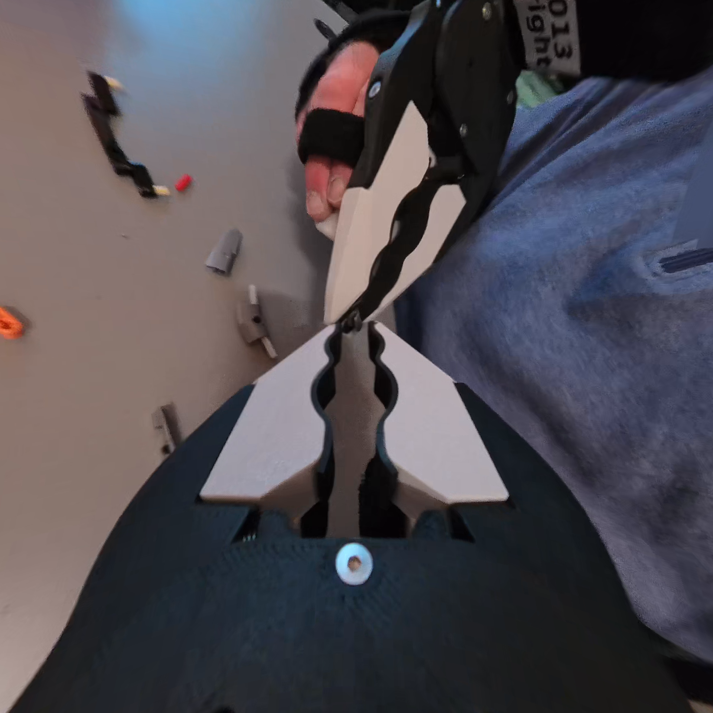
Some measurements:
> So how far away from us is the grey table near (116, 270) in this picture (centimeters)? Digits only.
17.1
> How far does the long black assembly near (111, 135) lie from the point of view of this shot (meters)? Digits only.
0.188
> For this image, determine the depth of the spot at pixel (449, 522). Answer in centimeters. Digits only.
6.2
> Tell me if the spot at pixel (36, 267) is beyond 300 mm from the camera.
No.
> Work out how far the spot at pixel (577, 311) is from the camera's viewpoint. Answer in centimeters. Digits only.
20.3
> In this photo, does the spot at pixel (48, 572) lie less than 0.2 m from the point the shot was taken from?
Yes.
